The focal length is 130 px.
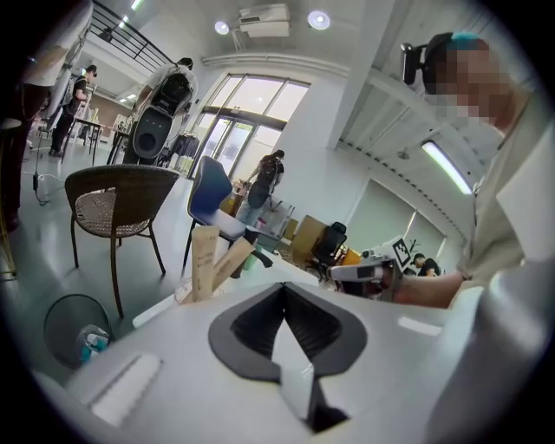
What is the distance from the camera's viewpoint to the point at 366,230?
9.199 feet

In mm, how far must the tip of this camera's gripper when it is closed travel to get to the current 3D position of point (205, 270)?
142

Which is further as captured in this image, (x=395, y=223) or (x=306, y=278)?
(x=395, y=223)

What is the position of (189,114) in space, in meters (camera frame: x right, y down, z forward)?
(-3.087, -3.646, 3.140)

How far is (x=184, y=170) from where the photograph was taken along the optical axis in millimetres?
3559

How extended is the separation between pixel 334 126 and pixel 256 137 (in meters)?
2.200

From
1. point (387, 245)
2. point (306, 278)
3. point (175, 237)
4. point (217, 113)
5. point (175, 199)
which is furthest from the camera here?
point (217, 113)

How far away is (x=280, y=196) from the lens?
2.963 meters

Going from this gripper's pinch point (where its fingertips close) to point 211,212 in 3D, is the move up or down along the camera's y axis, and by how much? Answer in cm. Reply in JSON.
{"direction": "up", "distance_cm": 11.9}

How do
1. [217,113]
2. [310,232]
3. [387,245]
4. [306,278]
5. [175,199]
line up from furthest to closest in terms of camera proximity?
[217,113], [310,232], [175,199], [306,278], [387,245]

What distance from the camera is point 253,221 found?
2.338 metres

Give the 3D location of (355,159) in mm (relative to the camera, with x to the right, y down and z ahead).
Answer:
(1751, -1427, 2633)

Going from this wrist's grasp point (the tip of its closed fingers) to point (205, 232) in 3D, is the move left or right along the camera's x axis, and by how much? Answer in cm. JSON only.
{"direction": "left", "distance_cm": 11.8}

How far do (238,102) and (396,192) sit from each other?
17.019ft

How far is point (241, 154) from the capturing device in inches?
131.62

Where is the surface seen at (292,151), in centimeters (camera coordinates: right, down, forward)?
(28.3, -163.7, 283.2)

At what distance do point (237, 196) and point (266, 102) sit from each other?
3064 millimetres

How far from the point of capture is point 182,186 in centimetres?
275.1

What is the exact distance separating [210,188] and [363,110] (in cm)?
237.8

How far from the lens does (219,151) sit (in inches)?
136.66

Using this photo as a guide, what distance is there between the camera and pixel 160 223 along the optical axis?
110.4cm

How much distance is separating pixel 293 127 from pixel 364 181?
6.958ft

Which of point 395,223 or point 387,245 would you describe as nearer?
point 387,245

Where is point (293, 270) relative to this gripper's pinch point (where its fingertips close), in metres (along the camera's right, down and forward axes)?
(0.059, 0.201, 0.541)

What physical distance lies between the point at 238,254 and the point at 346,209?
303.8 cm

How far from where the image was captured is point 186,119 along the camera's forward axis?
3170 mm

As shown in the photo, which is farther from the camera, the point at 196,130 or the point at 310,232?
the point at 196,130
